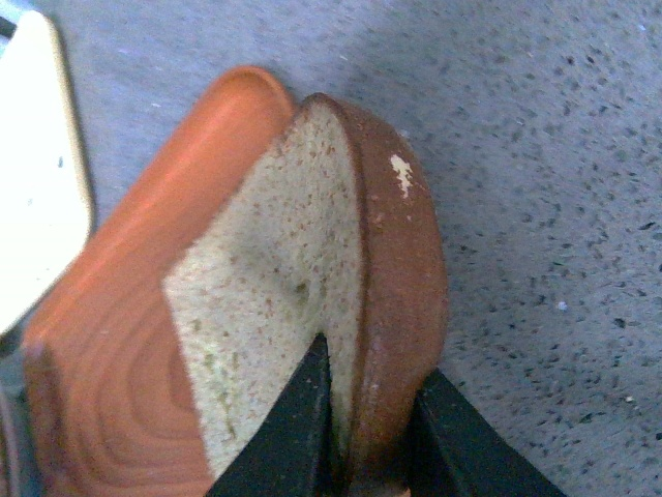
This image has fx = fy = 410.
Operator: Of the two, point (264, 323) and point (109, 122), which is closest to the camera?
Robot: Point (264, 323)
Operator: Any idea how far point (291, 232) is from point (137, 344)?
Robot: 6.4 inches
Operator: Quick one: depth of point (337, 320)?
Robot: 3.3 inches
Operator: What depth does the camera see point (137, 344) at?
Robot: 9.3 inches
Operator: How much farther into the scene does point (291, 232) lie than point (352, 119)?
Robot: 1.3 inches
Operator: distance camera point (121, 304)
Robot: 9.8 inches
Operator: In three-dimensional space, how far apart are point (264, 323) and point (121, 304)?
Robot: 6.0 inches
